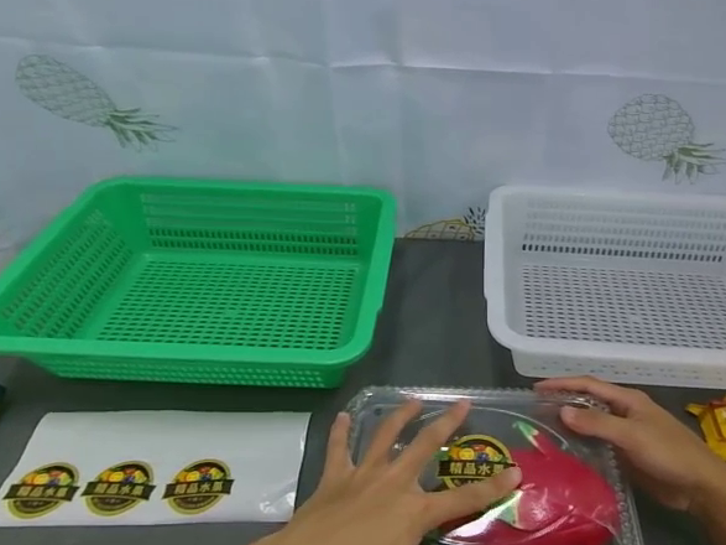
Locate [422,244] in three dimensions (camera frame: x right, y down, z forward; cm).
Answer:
(7.9, -4.1, 73.3)

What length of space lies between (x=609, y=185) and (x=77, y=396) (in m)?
0.60

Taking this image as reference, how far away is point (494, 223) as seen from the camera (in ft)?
1.96

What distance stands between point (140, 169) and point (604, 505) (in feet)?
2.04

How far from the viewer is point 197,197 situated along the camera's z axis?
704 mm

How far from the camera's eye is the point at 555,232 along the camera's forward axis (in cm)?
67.3

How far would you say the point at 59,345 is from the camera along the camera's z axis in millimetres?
552

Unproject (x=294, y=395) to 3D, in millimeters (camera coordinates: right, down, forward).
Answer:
(-62, 129, 582)

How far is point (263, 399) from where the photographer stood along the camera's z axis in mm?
586

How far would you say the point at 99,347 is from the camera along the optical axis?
1.801 feet

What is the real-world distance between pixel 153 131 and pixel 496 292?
0.42 meters

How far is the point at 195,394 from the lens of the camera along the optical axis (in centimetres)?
59.2

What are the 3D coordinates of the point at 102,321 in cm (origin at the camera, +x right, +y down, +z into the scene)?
(-27.0, 5.3, 66.4)

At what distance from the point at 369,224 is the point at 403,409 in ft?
0.86

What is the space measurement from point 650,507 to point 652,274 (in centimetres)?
33.6

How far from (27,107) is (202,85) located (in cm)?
21.1

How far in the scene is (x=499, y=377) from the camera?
57.6cm

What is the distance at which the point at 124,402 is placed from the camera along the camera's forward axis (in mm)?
595
